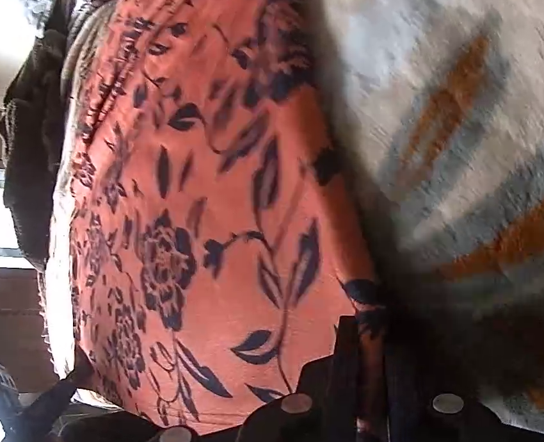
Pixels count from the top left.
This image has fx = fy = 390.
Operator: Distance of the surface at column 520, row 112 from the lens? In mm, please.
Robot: 79
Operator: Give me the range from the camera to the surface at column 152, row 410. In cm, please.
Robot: 27.8
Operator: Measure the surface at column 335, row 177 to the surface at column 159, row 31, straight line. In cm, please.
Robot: 24.4
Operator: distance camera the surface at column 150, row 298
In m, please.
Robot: 0.251
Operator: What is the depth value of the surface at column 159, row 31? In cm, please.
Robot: 28.7
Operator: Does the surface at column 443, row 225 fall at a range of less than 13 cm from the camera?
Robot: Yes
